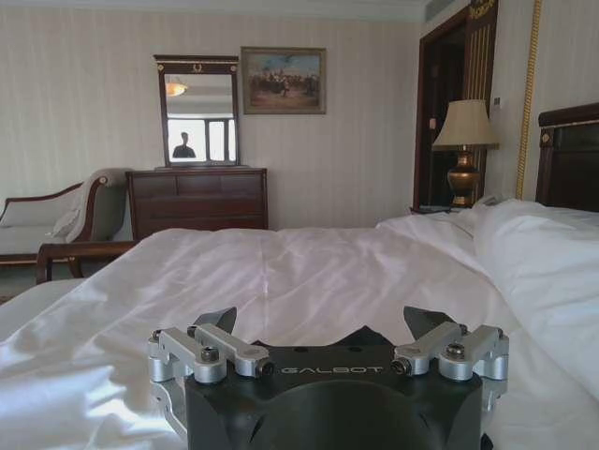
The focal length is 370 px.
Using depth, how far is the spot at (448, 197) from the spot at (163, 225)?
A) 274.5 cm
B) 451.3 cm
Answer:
A
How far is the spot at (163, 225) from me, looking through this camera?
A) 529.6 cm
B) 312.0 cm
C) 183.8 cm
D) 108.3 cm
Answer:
B
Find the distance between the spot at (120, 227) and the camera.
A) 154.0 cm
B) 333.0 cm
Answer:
B
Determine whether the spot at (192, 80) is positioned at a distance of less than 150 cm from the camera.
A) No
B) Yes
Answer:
A
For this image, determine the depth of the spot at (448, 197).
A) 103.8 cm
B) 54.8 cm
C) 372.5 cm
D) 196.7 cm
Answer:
C
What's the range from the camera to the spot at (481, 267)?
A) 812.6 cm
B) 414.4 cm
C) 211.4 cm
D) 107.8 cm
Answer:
D
